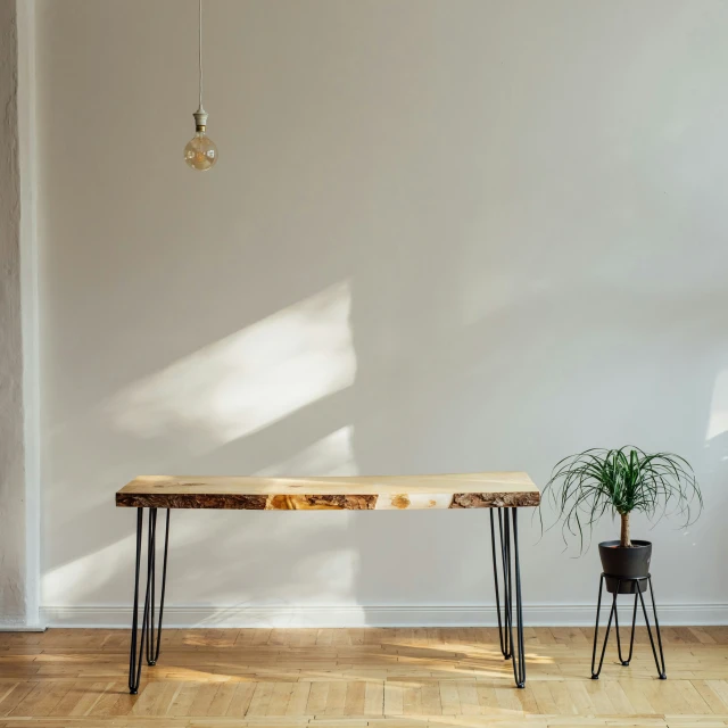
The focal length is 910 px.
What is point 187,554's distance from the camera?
412cm

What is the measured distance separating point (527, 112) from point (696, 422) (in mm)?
1577

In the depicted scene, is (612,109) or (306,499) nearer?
(306,499)

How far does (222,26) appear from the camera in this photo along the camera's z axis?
4027mm

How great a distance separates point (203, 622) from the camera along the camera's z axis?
4.11 meters

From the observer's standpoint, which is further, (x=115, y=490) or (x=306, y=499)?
(x=115, y=490)

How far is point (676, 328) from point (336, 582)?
190 cm

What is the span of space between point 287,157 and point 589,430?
71.7 inches

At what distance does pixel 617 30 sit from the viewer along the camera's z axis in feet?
13.1

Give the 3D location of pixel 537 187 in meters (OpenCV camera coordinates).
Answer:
(0.77, -0.79, 4.04)

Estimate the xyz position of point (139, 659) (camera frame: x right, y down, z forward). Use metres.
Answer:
(-0.87, 1.14, 3.52)

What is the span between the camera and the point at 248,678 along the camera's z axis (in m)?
3.51

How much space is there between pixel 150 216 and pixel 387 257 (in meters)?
1.07

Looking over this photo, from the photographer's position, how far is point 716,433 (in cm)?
407

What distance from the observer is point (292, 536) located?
13.5 ft

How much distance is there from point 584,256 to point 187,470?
2.02 meters

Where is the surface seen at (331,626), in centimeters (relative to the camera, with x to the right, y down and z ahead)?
(-15, 118, 410)

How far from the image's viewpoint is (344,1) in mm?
4012

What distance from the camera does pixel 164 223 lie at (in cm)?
407

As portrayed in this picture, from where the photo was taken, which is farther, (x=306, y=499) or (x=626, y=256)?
(x=626, y=256)

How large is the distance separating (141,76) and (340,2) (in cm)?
94
